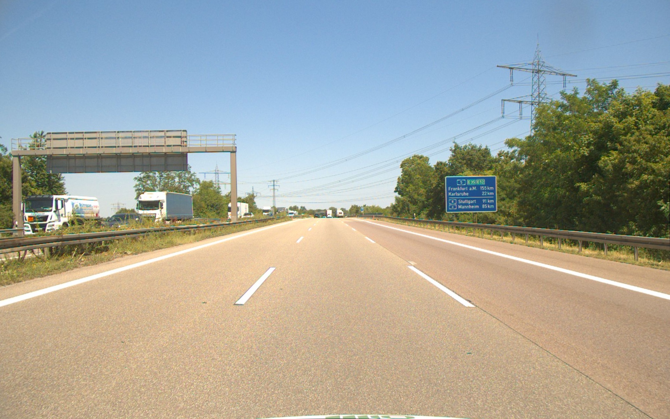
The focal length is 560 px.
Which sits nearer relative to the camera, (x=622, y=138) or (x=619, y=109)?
(x=622, y=138)

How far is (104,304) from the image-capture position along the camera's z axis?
925 cm

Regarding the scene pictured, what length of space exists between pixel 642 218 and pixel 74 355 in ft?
82.6

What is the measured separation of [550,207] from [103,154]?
37.6 meters

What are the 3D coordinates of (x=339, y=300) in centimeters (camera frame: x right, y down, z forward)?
(-2, 155, 968)

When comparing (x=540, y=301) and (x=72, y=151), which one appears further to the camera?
(x=72, y=151)

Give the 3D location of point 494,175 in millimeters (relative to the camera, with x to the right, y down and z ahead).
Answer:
(13646, -2598, 49721)

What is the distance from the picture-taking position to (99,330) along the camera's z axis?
710cm

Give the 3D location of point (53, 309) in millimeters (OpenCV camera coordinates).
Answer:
(-4450, 1521, 8727)

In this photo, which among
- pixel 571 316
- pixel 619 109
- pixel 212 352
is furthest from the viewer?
pixel 619 109

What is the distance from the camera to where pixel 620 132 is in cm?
2807

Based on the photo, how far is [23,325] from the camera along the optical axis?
294 inches

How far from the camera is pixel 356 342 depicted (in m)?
6.57

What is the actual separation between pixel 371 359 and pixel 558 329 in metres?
2.87

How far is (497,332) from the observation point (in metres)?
7.10

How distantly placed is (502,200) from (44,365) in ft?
160

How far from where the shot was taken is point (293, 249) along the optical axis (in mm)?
21845

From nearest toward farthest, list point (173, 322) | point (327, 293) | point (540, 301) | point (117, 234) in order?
point (173, 322), point (540, 301), point (327, 293), point (117, 234)

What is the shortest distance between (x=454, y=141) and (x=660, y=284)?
54562 mm

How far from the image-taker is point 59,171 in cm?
5059

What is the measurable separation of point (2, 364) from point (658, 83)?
1282 inches

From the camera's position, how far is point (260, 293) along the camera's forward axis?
10.4 m

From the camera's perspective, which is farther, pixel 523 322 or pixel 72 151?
pixel 72 151
